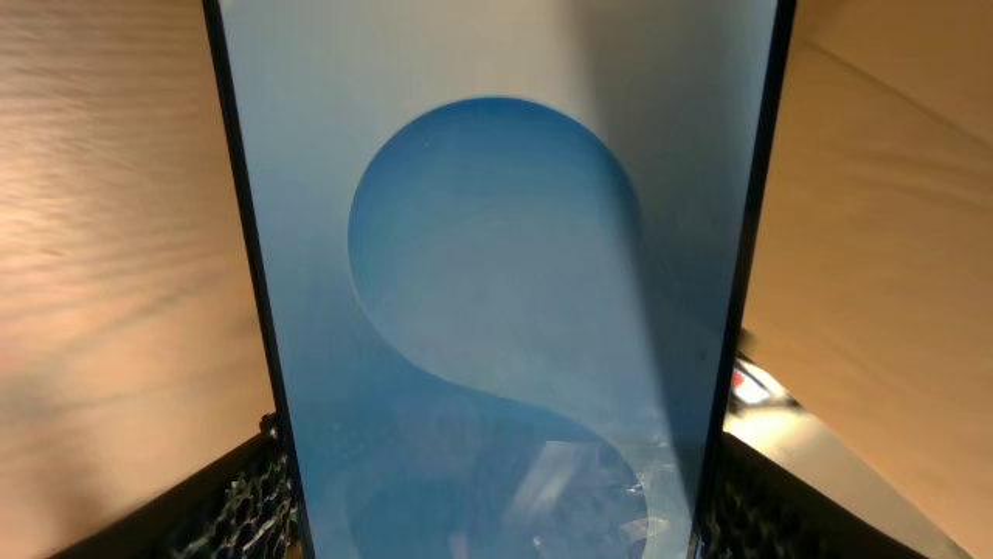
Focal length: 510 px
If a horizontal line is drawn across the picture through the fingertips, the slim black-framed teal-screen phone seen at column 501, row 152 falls above it.
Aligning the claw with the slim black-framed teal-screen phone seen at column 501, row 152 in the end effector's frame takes 0 cm right and 6 cm up.
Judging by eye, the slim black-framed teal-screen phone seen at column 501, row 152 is 7 cm from the camera.
